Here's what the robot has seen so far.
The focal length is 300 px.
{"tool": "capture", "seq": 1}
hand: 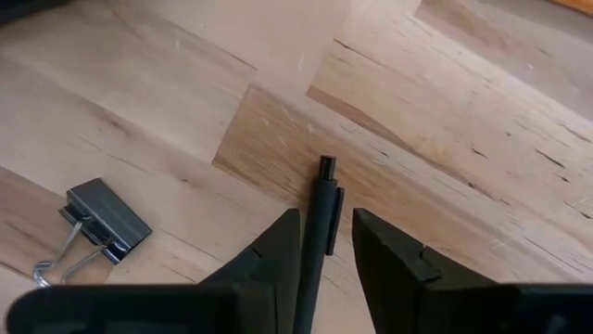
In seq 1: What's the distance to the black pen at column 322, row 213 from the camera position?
12.2 cm.
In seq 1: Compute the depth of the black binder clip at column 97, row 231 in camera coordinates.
12.2 cm.
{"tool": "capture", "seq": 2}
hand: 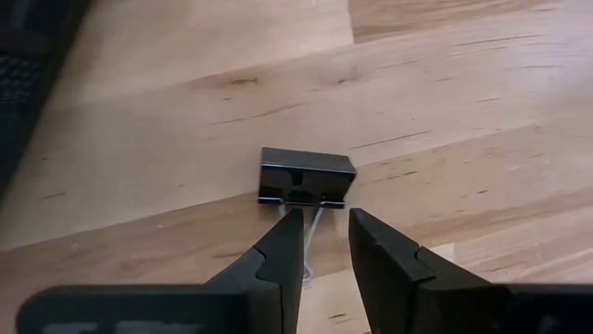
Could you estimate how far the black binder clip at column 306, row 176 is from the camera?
10.4 cm.
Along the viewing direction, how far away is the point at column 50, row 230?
10.8 cm.
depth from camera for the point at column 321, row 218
11.9 cm.
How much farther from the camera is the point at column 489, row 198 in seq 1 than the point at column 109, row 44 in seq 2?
3.0 cm.
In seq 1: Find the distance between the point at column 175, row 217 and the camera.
12.7 cm.
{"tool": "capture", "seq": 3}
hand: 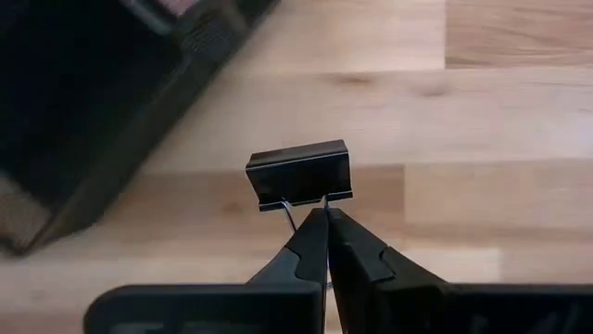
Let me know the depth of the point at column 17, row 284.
15.0 cm.
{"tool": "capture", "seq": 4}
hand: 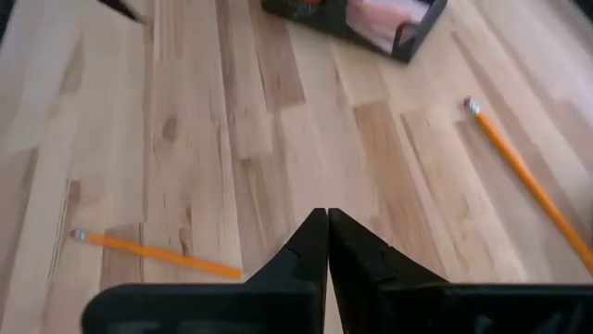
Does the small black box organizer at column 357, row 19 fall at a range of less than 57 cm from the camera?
Yep.
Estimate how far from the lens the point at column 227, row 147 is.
31.1 cm.
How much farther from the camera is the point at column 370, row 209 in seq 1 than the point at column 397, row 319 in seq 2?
6.0 cm.
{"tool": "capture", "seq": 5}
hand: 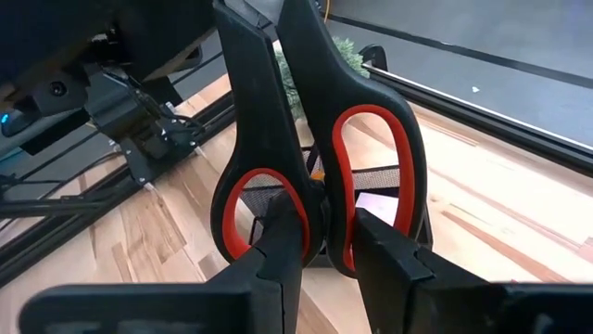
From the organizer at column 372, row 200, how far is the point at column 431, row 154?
11.2 cm.
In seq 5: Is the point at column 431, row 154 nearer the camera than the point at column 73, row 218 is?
Yep.
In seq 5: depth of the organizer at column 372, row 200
38.0 cm.
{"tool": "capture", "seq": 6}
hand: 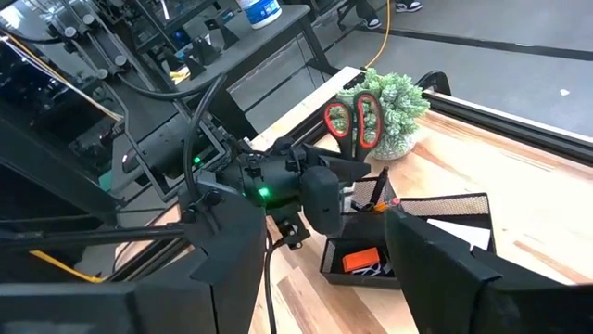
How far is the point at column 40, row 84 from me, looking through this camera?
245.1 cm.
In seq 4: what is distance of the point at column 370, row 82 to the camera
32.4 cm.
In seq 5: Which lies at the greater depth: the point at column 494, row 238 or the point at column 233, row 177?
The point at column 494, row 238.
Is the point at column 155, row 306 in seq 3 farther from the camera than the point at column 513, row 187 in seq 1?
Nope.
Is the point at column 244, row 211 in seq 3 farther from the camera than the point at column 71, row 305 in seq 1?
Yep.
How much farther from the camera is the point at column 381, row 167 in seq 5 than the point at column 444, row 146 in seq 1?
24.6 cm.
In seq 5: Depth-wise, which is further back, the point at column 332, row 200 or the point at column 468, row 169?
The point at column 468, row 169.
